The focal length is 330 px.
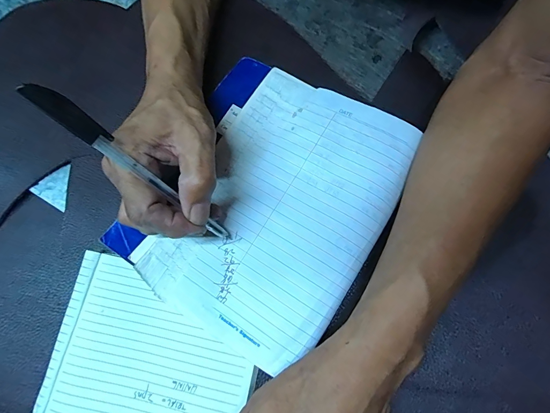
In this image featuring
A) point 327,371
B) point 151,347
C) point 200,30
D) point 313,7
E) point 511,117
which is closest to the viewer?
point 327,371

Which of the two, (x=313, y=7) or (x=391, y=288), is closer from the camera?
(x=391, y=288)

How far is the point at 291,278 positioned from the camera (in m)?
0.243

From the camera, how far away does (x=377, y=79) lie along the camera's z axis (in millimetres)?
309

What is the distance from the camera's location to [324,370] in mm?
194

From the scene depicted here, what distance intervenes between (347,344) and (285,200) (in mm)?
111

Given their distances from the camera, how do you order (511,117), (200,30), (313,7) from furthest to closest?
(313,7), (200,30), (511,117)

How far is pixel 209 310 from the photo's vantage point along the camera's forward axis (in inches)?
9.55

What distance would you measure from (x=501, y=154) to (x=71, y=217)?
0.331m

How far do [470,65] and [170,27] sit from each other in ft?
0.761

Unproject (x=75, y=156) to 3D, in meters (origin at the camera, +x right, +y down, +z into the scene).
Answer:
(-0.178, -0.045, 0.298)

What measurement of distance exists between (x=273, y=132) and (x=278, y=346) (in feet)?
0.551

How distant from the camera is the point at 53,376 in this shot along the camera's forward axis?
0.240 m

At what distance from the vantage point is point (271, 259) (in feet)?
0.821

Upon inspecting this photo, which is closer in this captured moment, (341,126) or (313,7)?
(341,126)

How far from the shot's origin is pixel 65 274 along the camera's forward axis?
27.1cm

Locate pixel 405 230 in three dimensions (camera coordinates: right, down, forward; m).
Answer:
(0.086, 0.016, 0.221)

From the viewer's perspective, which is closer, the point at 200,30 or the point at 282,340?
the point at 282,340

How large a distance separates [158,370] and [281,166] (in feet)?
0.584

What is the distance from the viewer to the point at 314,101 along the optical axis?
0.283 meters

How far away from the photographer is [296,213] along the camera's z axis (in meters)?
0.256

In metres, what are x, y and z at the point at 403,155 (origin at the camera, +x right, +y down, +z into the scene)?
(0.098, -0.039, 0.255)

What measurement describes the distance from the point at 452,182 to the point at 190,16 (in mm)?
242
